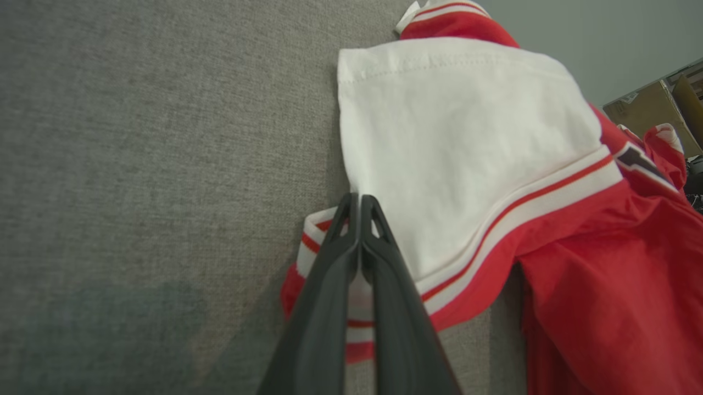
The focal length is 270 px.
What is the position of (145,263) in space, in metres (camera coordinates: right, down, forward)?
(-0.060, 0.021, 0.076)

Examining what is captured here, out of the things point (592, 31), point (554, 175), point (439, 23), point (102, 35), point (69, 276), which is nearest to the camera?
point (69, 276)

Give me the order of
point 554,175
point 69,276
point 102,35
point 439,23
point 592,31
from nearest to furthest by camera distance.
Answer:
point 69,276 < point 102,35 < point 554,175 < point 439,23 < point 592,31

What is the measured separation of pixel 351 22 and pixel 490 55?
0.080 m

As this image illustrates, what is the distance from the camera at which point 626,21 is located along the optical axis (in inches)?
22.92

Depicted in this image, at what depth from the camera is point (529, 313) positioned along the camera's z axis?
0.143 m

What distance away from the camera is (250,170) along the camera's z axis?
0.099 meters

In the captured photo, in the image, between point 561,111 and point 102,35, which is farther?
point 561,111

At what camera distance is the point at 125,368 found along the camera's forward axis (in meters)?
0.068

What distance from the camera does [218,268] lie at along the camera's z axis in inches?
3.35

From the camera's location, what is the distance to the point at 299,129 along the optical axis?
114 mm

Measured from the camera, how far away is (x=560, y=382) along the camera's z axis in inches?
5.13

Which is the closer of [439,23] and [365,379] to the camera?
[365,379]

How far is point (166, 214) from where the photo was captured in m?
0.082

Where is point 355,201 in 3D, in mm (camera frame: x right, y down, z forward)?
(2, 4, 103)

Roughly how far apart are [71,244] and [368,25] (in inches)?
6.80

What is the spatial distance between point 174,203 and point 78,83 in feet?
0.161

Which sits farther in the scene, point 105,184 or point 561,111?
point 561,111

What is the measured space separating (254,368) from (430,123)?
0.397 ft

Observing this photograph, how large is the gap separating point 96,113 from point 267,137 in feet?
0.176

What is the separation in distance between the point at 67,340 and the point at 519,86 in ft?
0.627

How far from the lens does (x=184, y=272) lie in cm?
8.0

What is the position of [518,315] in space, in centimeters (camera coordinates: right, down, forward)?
(9.3, 7.0, 14.7)
